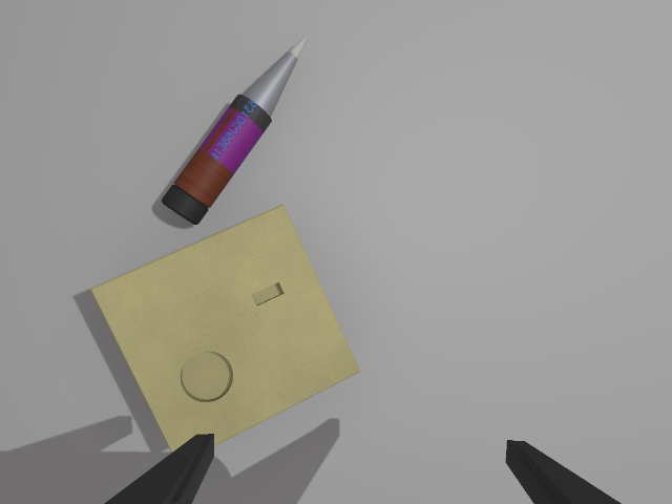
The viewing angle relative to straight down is 9 deg.
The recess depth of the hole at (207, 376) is 0.3 centimeters.
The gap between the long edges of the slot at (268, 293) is 0.5 centimeters.
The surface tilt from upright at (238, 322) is 90 deg.
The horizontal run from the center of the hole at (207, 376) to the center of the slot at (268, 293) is 3.9 centimeters.
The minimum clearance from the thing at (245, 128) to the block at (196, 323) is 0.8 centimeters.
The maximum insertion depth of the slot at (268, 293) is 0.3 centimeters.
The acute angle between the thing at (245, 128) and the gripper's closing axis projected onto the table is 57 deg.
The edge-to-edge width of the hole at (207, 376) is 2.0 centimeters.
